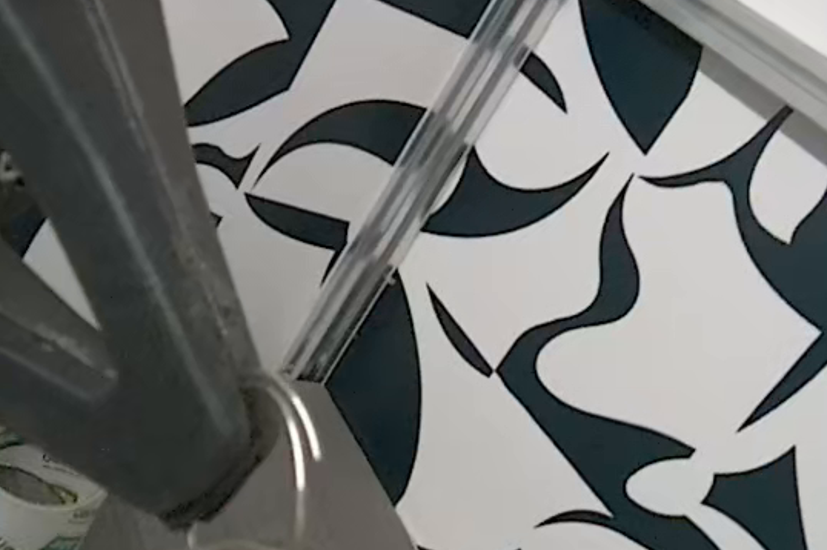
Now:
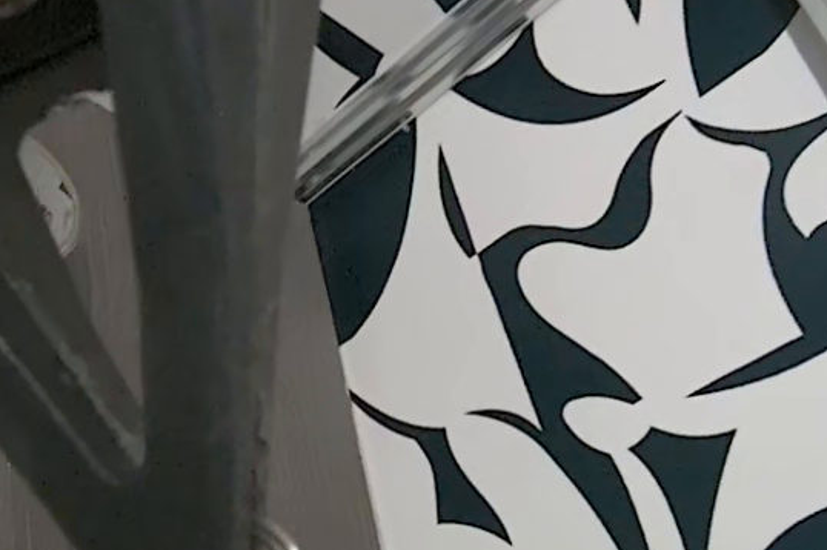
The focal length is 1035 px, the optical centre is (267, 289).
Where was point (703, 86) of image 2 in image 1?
[644, 145]
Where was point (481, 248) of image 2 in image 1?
[496, 363]
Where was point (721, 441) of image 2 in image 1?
[785, 463]
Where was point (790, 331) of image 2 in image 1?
[808, 333]
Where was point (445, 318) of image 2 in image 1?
[484, 443]
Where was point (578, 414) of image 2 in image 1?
[641, 487]
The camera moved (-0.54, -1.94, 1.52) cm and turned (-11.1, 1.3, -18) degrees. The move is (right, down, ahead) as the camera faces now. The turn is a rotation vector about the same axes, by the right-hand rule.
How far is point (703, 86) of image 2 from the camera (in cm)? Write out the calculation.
Same point in image 1: (644, 145)
Lens distortion: small, but non-square pixels can throw off triangulation
Depth ≈ 67.7 cm
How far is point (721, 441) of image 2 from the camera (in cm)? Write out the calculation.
Same point in image 1: (785, 463)
Lens distortion: small, but non-square pixels can throw off triangulation
Depth ≈ 60.9 cm
